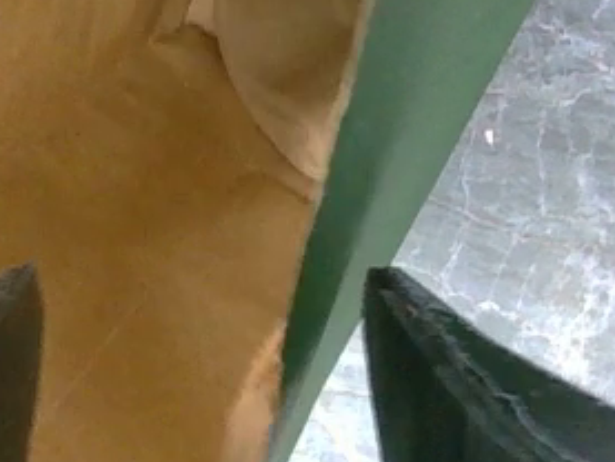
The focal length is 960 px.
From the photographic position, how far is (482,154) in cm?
40.0

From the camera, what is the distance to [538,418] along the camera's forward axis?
90 millimetres

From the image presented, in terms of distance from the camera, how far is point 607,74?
38.9 cm

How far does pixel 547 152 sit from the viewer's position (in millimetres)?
396

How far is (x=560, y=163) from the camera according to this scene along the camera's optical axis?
39.5cm

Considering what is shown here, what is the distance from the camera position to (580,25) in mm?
389

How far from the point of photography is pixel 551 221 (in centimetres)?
39.8

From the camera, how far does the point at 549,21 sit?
0.391 meters

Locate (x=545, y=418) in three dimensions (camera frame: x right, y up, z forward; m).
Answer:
(0.021, -0.017, 0.090)

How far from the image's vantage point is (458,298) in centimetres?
40.7
